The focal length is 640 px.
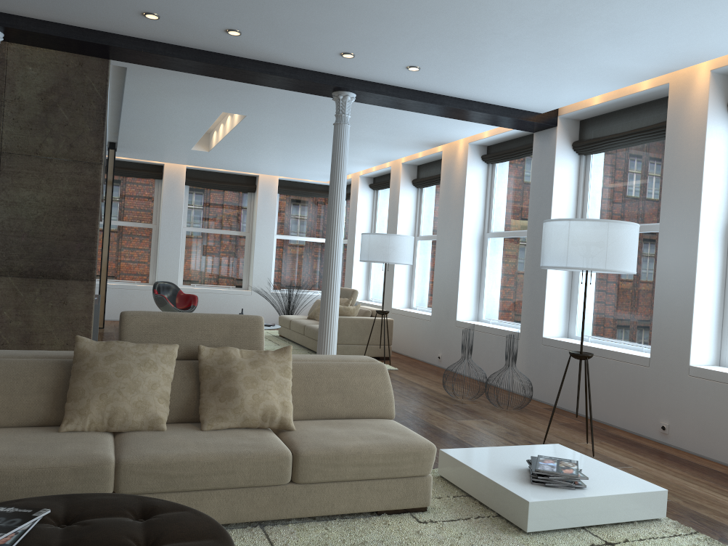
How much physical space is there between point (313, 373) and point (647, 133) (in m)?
4.06

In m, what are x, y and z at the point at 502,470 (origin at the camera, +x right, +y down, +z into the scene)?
(0.77, 1.10, 3.59)

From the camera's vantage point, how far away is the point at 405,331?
9814mm

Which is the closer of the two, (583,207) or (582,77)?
(582,77)

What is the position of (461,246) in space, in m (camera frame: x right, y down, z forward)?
(1.28, -0.35, 8.43)

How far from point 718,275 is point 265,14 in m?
4.04

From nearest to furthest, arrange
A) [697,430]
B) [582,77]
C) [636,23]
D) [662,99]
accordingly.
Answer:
1. [636,23]
2. [697,430]
3. [582,77]
4. [662,99]

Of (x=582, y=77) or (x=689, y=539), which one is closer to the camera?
(x=689, y=539)

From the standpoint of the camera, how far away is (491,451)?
3.99 metres

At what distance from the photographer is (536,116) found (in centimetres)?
666

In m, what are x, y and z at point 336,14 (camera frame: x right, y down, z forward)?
(-0.19, -1.78, 4.45)

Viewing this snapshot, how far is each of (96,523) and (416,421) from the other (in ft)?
11.9

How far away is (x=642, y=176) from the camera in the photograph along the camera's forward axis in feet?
20.1

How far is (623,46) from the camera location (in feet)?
15.4

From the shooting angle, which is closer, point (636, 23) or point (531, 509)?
point (531, 509)

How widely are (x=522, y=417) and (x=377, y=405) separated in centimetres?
261

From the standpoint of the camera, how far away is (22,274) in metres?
5.31

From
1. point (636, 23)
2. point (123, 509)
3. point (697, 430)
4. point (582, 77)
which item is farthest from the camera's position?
point (582, 77)

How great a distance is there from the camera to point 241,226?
13135 millimetres

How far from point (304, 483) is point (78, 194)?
361cm

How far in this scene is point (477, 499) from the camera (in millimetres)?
3580

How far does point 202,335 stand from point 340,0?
2337 millimetres

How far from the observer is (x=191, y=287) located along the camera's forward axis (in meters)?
12.5
